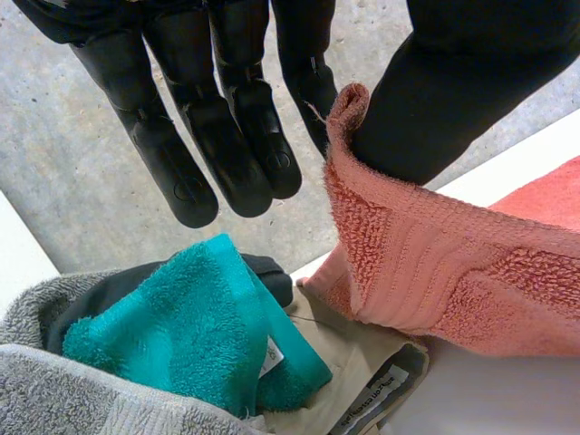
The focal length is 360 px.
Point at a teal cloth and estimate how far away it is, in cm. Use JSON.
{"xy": [188, 334], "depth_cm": 21.5}
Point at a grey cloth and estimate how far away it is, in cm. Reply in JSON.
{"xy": [51, 394], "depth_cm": 18.8}
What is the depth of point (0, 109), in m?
0.57
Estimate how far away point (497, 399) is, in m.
0.22
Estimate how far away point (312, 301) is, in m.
0.37
